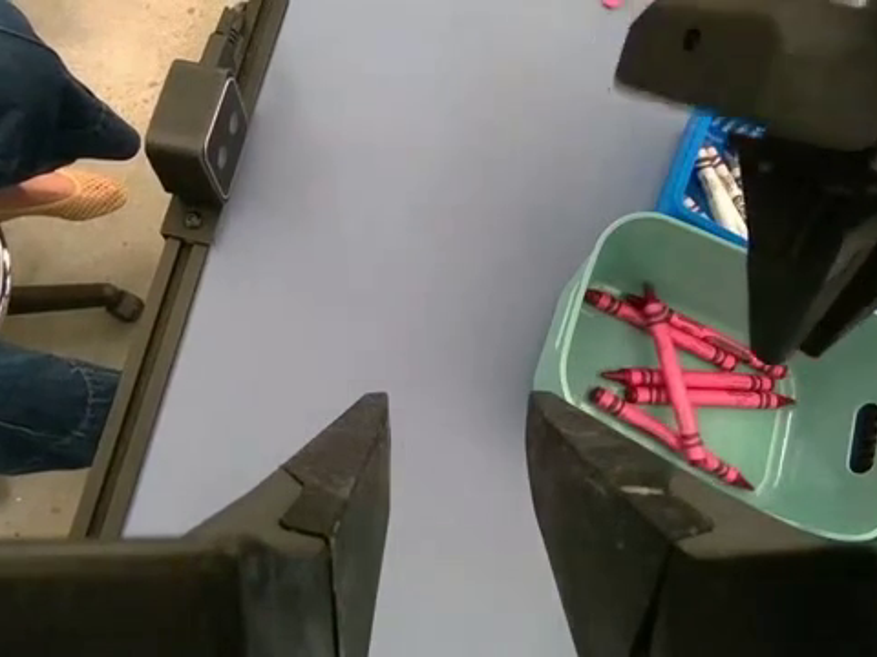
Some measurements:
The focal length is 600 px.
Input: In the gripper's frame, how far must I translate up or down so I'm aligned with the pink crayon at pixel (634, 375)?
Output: down 0.068 metres
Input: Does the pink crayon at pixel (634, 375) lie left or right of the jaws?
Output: right
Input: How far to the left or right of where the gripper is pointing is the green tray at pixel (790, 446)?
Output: right 0.182 metres
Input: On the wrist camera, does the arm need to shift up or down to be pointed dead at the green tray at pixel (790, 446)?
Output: down
